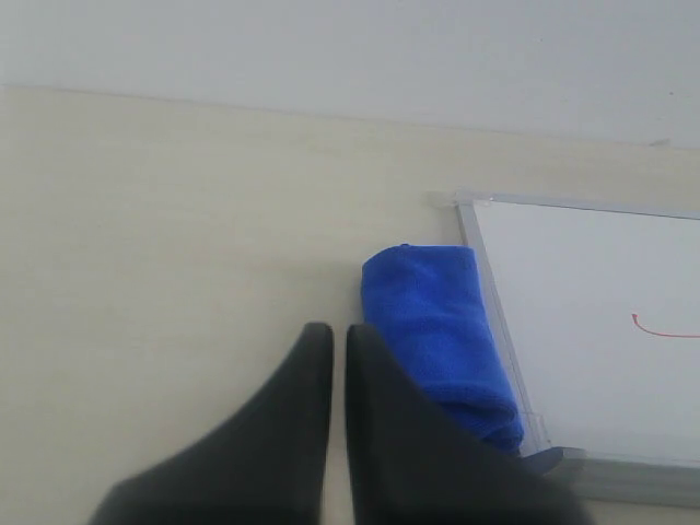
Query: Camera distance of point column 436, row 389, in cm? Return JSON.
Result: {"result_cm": 29.0}
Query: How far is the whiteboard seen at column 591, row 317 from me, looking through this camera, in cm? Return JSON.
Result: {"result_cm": 40.9}
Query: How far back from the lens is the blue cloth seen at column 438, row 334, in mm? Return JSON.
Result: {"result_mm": 334}
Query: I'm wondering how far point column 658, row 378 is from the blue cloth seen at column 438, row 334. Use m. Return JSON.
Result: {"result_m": 0.159}
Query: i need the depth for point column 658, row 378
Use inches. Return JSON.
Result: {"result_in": 14.3}
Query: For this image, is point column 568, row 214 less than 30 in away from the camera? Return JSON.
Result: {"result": true}
